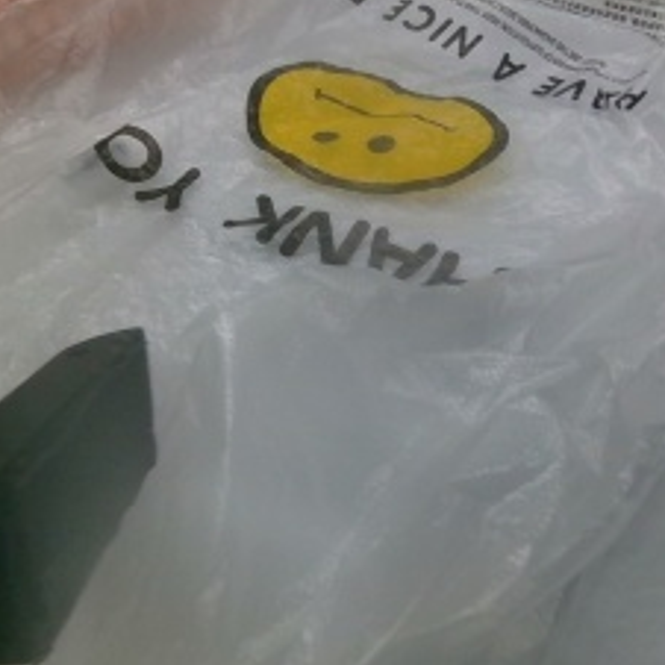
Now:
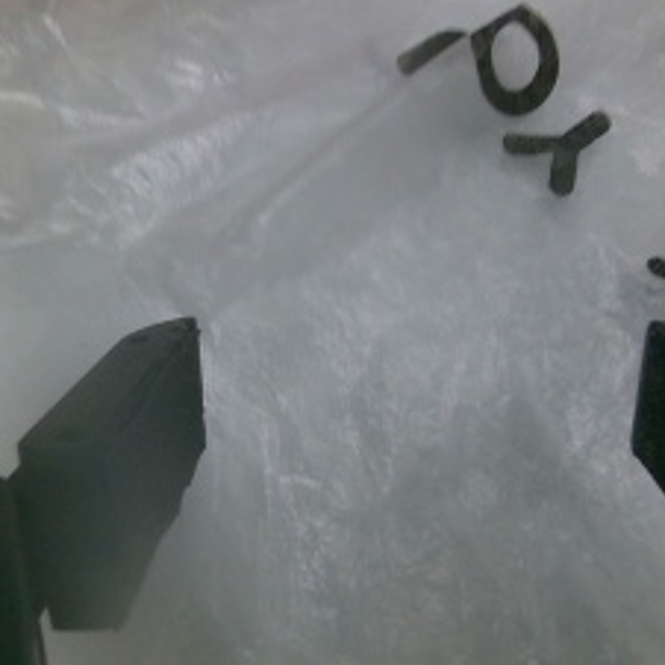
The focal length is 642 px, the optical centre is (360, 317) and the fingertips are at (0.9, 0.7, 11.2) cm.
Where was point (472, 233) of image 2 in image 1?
[120, 242]
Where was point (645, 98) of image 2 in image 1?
[219, 155]
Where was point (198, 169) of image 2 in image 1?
out of view
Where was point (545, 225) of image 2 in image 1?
[164, 225]
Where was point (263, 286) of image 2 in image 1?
out of view
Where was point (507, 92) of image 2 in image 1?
[129, 169]
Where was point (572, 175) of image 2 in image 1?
[178, 199]
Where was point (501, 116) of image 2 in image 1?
[130, 183]
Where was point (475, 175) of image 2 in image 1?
[120, 215]
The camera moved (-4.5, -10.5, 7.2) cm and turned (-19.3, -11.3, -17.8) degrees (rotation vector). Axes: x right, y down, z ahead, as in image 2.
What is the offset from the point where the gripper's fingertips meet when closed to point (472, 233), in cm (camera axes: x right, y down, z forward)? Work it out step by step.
In image 1: (120, 242)
Lens distortion: small
Corrected for the turn = (120, 242) rotated by (19.3, 11.3, 17.8) degrees = (307, -41)
Parallax in y = -41 - 233 = -274 px
Pixels from centre = -41 - 317 = -358 px
Depth = (focal length * move down - pixels from centre * move ahead) / parallax = (642 * (-10.5) - (-358) * 7.2) / (-274) = (-6741 - (-2577.6)) / (-274) = -4163.4 / (-274) = 15.2 cm
Right of the camera = (x - centre x) * depth / focal length = (472 - 360) * 15.2 / 642 = 2.7 cm
Down from the camera = (y - centre y) * depth / focal length = (233 - 317) * 15.2 / 642 = -2.0 cm
From the fingertips = (right, down, depth) - fingertips = (2.7, -2.0, 15.2) - (0.9, 0.7, 11.2) = (1.8, -2.7, 4.0) cm
Is that point where the fingertips would close? no
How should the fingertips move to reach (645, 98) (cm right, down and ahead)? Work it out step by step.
In image 1: (219, 155)
Lens distortion: small
Corrected for the turn = (219, 155) rotated by (19.3, 11.3, 17.8) degrees = (436, -122)
Parallax in y = -122 - 98 = -220 px
Pixels from centre = -122 - 317 = -439 px
Depth = (focal length * move down - pixels from centre * move ahead) / parallax = (642 * (-10.5) - (-439) * 7.2) / (-220) = (-6741 - (-3160.8)) / (-220) = -3580.2 / (-220) = 16.3 cm
Right of the camera = (x - centre x) * depth / focal length = (645 - 360) * 16.3 / 642 = 7.2 cm
Down from the camera = (y - centre y) * depth / focal length = (98 - 317) * 16.3 / 642 = -5.6 cm
From the fingertips = (right, down, depth) - fingertips = (7.2, -5.6, 16.3) - (0.9, 0.7, 11.2) = (6.3, -6.3, 5.1) cm
Is that point where the fingertips would close? no
